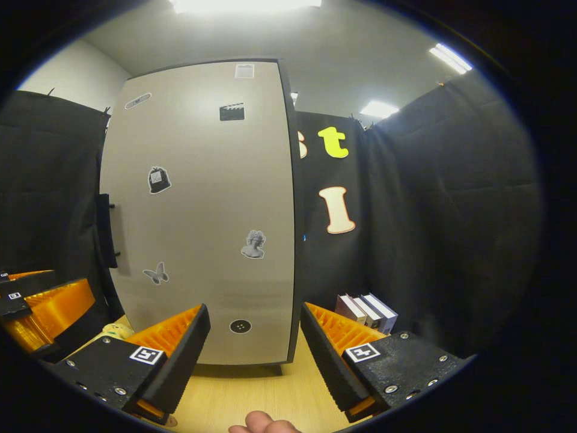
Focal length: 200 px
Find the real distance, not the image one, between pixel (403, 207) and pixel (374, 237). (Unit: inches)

About 9.3 inches apart.

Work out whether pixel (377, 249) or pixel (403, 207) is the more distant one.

It's pixel (377, 249).

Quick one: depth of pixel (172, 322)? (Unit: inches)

Pixel (172, 322) sits about 3.6 inches away.

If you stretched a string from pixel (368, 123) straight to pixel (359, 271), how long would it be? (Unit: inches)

I get 35.9 inches.

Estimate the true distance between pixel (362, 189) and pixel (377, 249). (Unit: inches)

I get 13.8 inches.

